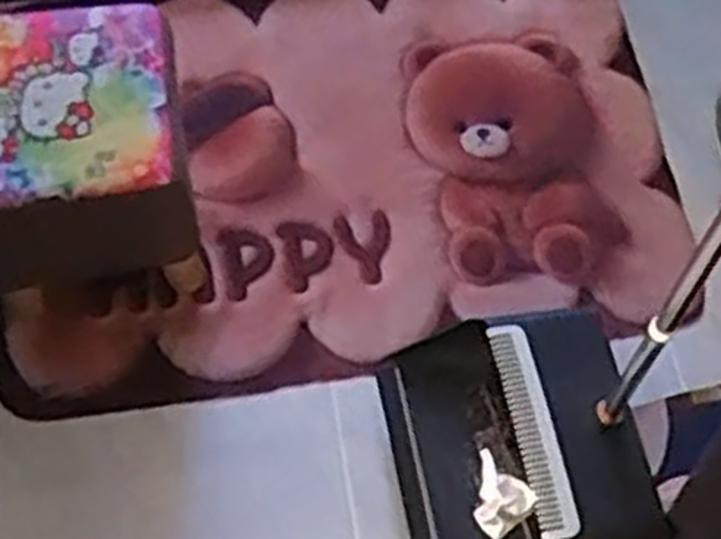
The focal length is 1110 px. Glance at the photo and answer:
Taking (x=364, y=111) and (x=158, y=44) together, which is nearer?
(x=158, y=44)

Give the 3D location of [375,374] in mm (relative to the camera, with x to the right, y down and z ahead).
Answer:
(17, 122, 1283)

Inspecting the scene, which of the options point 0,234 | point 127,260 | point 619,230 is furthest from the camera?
point 619,230

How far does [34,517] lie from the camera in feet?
3.959

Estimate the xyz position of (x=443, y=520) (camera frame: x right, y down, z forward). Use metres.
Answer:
(0.087, 0.263, 1.156)

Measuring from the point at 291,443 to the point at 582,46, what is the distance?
27.45 inches

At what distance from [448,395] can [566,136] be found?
17.66 inches

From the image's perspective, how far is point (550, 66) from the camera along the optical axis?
1529mm

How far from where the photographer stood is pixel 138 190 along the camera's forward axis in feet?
3.726

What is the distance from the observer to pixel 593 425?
44.81 inches

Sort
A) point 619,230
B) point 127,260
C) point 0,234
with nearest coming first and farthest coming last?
point 0,234
point 127,260
point 619,230

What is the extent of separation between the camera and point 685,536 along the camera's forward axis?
1109 mm

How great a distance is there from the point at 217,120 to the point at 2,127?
0.358m

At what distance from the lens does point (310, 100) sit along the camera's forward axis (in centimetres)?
146.4

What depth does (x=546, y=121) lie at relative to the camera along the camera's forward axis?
58.25 inches

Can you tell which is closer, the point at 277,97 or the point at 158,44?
the point at 158,44

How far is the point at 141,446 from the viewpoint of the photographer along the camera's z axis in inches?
49.31

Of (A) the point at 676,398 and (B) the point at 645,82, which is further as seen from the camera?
(B) the point at 645,82

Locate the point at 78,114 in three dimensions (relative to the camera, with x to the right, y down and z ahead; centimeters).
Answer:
(-29.2, -16.0, 116.4)

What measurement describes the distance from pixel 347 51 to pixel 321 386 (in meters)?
0.491

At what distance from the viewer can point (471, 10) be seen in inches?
62.00

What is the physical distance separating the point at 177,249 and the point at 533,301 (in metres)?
0.420

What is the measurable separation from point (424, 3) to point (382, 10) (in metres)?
0.061
